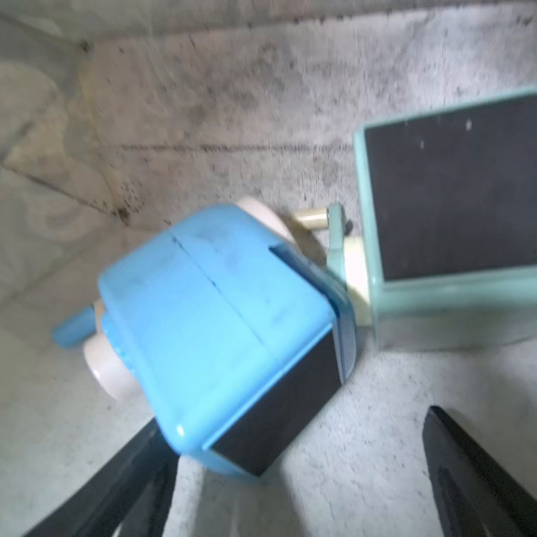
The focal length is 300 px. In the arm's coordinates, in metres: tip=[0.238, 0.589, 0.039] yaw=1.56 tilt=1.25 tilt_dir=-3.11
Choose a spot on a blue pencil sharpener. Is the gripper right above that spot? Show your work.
Blue pencil sharpener: pixel (228, 321)
Spot straight below the gripper: (306, 434)
Gap right in the picture: about -0.017 m
Gap up in the picture: about 0.015 m
Picture right, in the arm's axes = (cos(yaw), sin(yaw)) = (cos(1.56), sin(1.56)) = (0.011, 1.000)
Picture up, in the arm's axes = (-sin(yaw), cos(yaw)) = (-1.000, 0.011)
Move = gap right * picture right + gap up * picture up = -0.017 * (0.011, 1.000) + 0.015 * (-1.000, 0.011) = (-0.015, -0.017) m
Target = tip + move = (0.238, 0.589) + (-0.015, -0.017) = (0.223, 0.572) m
Distance to move = sqrt((-0.015)^2 + (-0.017)^2) = 0.023 m
Lined up (within 0.02 m)? 0.023 >= 0.02, so no
